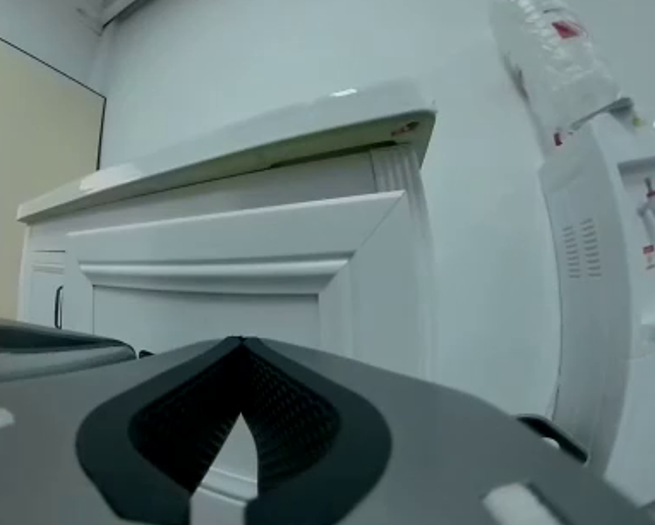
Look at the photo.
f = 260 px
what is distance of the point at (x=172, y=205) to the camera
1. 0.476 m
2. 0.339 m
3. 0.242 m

2

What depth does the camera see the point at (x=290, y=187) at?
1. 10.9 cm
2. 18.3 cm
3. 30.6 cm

3

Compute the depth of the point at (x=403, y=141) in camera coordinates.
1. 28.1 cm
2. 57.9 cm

1

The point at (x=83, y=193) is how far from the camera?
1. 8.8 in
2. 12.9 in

2

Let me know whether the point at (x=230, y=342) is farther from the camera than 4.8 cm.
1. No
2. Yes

2

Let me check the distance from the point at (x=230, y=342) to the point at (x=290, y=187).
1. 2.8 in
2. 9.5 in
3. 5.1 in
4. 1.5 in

2

